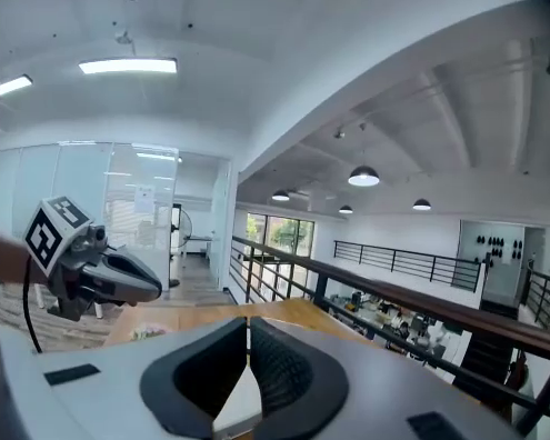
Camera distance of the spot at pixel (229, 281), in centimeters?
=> 281.2 centimeters.
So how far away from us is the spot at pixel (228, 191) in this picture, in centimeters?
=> 282.1 centimeters.
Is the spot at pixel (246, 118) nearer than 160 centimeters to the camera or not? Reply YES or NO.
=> NO.
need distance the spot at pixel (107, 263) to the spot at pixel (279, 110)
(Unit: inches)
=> 84.9 inches.
